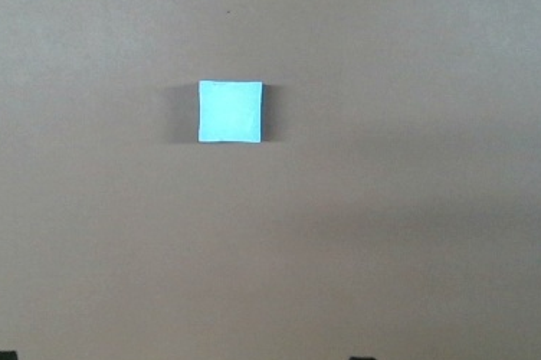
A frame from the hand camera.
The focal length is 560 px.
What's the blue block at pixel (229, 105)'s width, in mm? Approx. 59 millimetres
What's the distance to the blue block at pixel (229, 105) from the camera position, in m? Approx. 0.543 metres
